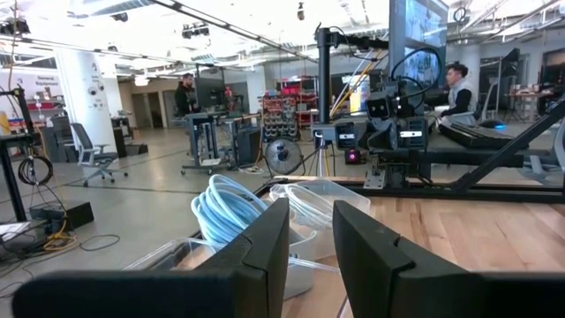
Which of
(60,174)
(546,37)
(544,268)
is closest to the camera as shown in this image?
(544,268)

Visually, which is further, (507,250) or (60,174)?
(60,174)

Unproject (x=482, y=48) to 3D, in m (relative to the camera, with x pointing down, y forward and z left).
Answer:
(-1.787, 4.439, -3.099)

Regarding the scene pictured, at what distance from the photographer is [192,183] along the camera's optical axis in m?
4.286

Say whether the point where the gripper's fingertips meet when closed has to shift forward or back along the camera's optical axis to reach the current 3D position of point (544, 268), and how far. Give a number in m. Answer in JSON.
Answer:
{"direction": "forward", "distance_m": 0.262}

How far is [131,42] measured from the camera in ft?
16.700

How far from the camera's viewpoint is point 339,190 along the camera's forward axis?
563mm

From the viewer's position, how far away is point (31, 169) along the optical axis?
2748 mm

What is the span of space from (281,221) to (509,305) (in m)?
0.058

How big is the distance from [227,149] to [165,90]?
83.56 inches

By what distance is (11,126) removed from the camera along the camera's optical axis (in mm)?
2594

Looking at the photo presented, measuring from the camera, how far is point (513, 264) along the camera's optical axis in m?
0.385

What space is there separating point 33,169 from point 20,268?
93.2 centimetres

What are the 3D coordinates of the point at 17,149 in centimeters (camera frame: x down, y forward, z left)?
(-12.2, 279.2, 264.1)

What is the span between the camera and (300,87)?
4.976m

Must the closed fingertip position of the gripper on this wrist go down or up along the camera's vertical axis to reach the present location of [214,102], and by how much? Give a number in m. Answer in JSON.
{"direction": "up", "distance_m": 1.012}

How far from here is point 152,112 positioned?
20.006 ft

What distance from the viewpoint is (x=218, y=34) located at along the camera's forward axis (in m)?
5.168

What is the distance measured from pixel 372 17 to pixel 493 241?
5151 mm

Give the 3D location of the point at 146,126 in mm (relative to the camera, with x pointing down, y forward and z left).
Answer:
(-779, 6280, 3062)

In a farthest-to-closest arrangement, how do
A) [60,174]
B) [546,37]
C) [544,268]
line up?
[60,174] → [546,37] → [544,268]

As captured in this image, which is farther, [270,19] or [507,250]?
[270,19]

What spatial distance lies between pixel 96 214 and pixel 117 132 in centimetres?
274.2

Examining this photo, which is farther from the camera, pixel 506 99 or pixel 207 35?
pixel 207 35

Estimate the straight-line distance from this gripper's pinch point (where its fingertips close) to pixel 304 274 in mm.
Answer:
308

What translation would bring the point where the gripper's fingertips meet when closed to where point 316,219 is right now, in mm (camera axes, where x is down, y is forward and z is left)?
(73, 349, -40)

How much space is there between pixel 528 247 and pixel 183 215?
3.107 meters
